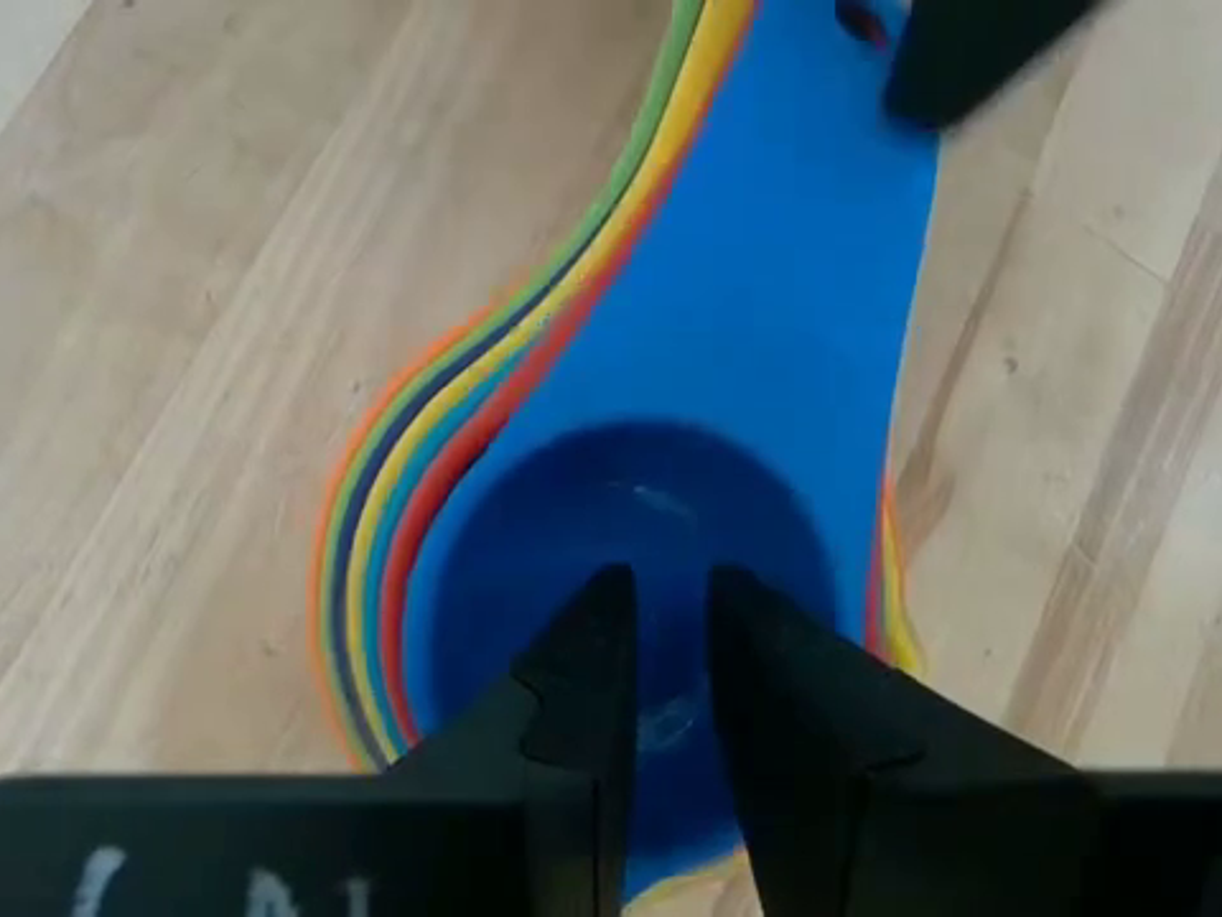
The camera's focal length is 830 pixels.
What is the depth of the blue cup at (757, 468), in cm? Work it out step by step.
Actual size ≈ 4.6 cm
Edges: (569, 349), (868, 538)
Size in the image = √((868 − 569)² + (538 − 349)²) = 354 px
Distance from the camera = focal length × actual size / size in the image = 830 × 4.6 / 354 = 10.8 cm
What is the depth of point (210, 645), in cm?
15.0
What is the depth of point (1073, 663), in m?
0.192
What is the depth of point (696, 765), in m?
0.099
